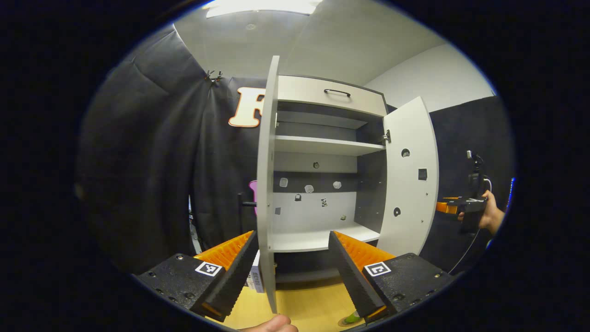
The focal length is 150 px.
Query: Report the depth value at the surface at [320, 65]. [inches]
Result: It's 63.3 inches away.
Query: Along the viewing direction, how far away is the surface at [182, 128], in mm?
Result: I'd say 506 millimeters.
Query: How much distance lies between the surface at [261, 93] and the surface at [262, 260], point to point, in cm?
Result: Looks like 90.7 centimeters.
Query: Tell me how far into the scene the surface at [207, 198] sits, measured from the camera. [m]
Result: It's about 0.670 meters away.
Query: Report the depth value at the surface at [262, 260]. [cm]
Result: Looks like 19.2 centimeters.
